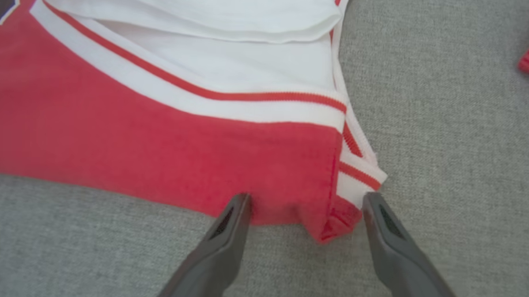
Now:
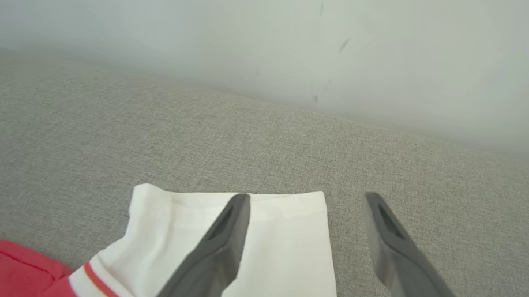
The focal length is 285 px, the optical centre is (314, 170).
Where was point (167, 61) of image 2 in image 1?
out of view
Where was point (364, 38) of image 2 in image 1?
out of view
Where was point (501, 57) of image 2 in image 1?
out of view
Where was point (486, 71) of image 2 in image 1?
out of view
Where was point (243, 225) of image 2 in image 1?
on the gripper
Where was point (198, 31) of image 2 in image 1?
out of view
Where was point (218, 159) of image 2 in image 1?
out of view
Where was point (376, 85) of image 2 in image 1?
out of view
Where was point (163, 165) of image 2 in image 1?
out of view
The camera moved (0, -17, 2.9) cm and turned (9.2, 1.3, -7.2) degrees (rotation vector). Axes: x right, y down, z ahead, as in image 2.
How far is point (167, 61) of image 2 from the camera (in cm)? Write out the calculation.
Same point in image 1: out of view, so can't triangulate
Depth ≈ 41.6 cm
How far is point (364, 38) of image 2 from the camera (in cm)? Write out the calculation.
Same point in image 1: out of view, so can't triangulate
Depth ≈ 31.4 cm
